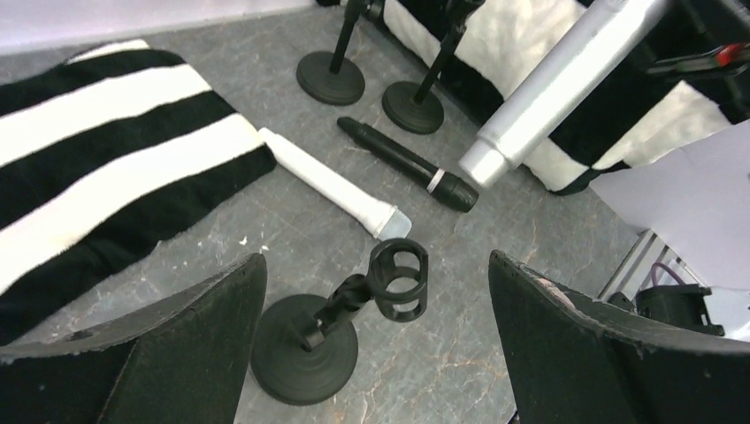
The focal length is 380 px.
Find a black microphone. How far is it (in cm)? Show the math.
Pixel: (446, 187)
Opposite edges: (341, 117), (473, 205)
Apparent size = √((473 - 341)² + (205 - 117)²) = 159 px
Actual size ≈ 23.1 cm
Depth = focal length · actual size / apparent size = 380 · 23.1 / 159 = 55.2 cm
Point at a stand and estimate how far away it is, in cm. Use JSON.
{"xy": [290, 367], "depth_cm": 37.7}
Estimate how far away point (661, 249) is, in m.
0.712
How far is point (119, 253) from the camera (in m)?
0.366
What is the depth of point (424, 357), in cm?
44.6
